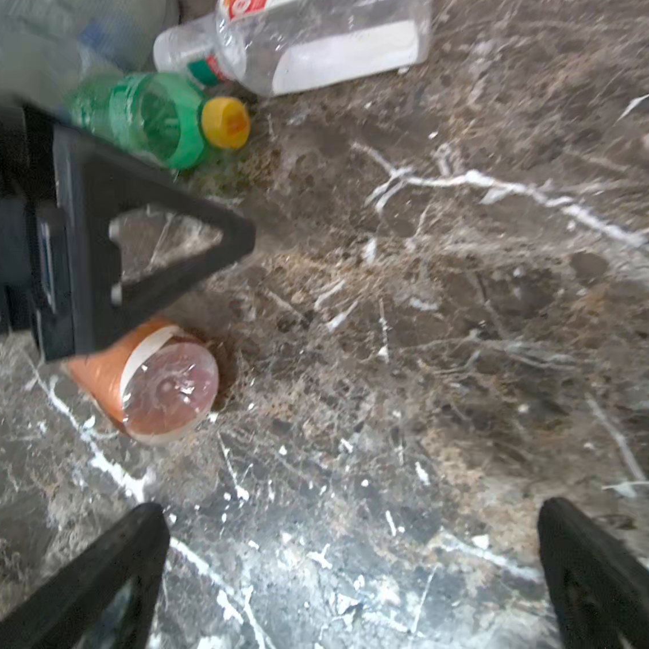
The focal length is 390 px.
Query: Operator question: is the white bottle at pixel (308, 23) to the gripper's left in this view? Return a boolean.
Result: True
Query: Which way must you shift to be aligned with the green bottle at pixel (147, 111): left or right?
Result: left
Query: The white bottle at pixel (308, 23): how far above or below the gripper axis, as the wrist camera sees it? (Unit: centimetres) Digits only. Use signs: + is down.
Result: -12.4
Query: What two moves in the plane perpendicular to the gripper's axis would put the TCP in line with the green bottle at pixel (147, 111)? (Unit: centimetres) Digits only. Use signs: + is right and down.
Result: -14.2, -7.9
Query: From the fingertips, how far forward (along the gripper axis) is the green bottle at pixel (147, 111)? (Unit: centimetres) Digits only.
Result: 22.8
